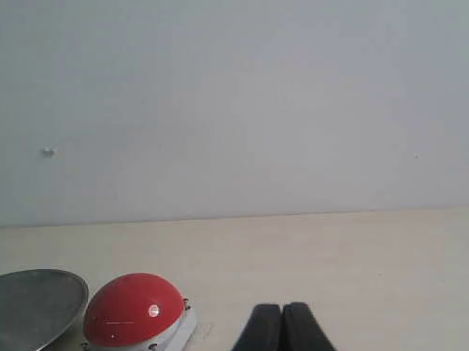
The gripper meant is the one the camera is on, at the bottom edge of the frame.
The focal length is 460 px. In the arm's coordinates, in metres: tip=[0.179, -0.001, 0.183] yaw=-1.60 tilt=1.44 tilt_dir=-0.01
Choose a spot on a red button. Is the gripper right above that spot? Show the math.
Red button: pixel (134, 321)
Spot straight below the gripper: below the picture
Gap right in the picture ~ -0.142 m
Gap up in the picture ~ 0.226 m
Picture right, in the arm's axes = (cos(yaw), sin(yaw)) = (cos(-1.60), sin(-1.60)) = (-0.029, -1.000)
Picture up, in the arm's axes = (-sin(yaw), cos(yaw)) = (1.000, -0.029)
Move = gap right * picture right + gap up * picture up = -0.142 * (-0.029, -1.000) + 0.226 * (1.000, -0.029) = (0.230, 0.135) m
New position = tip + move = (0.179, -0.001) + (0.230, 0.135) = (0.409, 0.134) m
Distance to move = sqrt(0.230**2 + 0.135**2) = 0.267 m
Lined up (within 0.02 m)? 0.267 >= 0.02, so no
